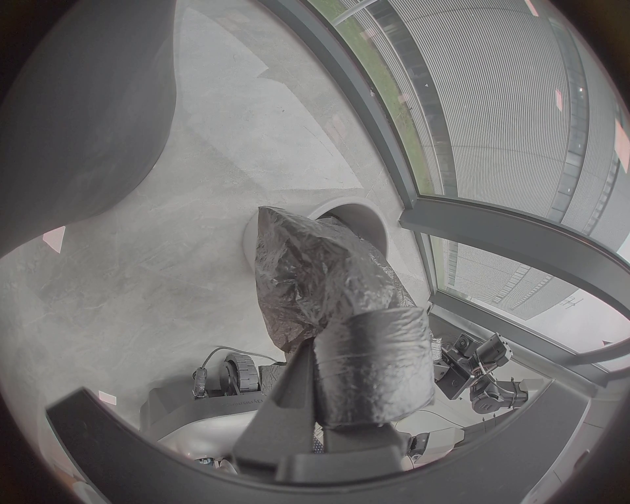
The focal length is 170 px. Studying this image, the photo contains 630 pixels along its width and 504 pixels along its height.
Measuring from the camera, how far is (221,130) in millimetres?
266

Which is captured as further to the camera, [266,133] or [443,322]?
[443,322]

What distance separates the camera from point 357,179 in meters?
0.52

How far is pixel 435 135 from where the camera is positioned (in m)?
0.41

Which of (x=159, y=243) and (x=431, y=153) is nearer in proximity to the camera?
(x=159, y=243)

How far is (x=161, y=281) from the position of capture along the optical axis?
281 millimetres

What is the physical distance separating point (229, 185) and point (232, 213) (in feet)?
0.19

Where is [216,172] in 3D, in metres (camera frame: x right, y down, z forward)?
(-0.194, -0.160, 0.291)

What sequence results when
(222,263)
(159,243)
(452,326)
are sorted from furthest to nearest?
(452,326)
(222,263)
(159,243)

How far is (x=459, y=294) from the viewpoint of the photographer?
1393 mm

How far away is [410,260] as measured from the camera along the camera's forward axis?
97.6 centimetres

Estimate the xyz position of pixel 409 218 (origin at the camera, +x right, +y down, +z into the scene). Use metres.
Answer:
(0.434, -0.157, 0.706)

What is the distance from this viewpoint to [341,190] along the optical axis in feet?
1.63

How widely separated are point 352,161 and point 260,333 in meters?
0.60

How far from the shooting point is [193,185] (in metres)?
0.27

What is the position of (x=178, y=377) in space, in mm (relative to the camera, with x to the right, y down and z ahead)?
(-405, 369, 345)

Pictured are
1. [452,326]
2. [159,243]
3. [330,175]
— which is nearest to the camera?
[159,243]

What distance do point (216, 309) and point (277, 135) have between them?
0.44 meters

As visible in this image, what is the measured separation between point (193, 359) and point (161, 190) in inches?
17.28

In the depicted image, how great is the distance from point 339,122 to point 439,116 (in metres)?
0.31

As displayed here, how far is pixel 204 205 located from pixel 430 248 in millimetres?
1225

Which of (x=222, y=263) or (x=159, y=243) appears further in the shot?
(x=222, y=263)

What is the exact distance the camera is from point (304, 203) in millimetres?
436
